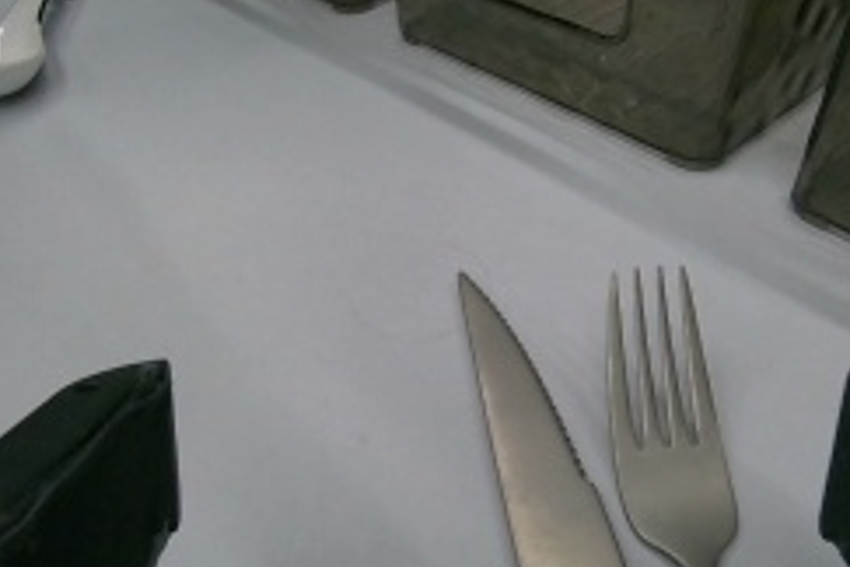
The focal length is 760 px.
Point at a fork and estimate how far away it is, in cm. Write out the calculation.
Location: (676, 460)
Edges: (633, 529), (736, 508)
Apparent span = √((736 - 633)² + (529 - 508)²) = 105 px
Physical span ≈ 2.2 cm
Depth = focal length · physical span / apparent span = 760 · 2.2 / 105 = 15.9 cm
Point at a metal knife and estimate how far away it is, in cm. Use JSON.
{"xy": [547, 533], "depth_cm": 15.7}
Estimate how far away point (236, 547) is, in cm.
16.3
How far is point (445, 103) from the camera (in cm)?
27.4
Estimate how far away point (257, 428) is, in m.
0.184
